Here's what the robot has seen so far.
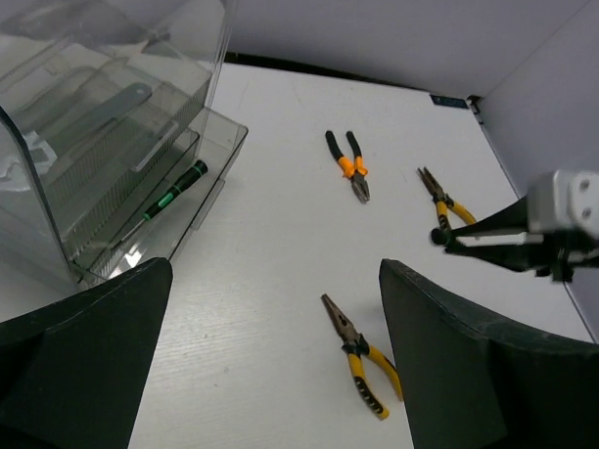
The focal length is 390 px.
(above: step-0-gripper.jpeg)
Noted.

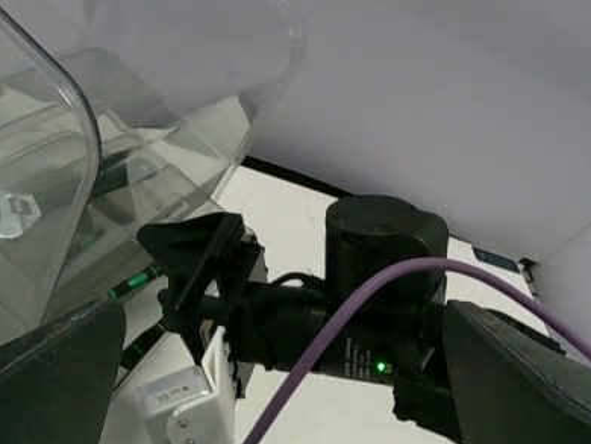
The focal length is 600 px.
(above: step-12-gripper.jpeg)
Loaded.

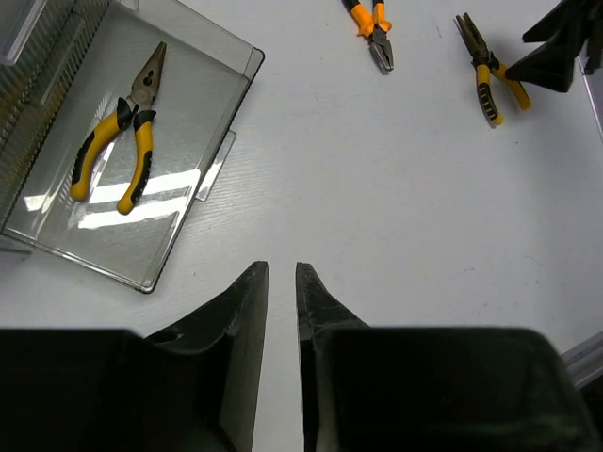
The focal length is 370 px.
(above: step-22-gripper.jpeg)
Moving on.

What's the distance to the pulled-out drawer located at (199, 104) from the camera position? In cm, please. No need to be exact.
37 cm.
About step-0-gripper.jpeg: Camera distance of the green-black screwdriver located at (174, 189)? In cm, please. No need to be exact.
44 cm.
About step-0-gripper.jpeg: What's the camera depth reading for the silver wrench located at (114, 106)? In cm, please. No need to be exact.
40 cm.
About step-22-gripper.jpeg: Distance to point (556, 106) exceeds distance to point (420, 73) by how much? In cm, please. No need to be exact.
9 cm.
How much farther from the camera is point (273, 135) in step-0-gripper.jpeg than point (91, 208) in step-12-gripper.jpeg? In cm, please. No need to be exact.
27 cm.
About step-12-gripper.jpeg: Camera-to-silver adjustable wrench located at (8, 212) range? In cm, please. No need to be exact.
37 cm.
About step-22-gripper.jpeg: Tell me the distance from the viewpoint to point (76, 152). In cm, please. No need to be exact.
32 cm.
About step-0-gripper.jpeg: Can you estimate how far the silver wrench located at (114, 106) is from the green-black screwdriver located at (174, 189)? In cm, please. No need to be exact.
11 cm.
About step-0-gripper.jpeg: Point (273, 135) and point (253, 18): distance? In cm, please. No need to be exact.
21 cm.
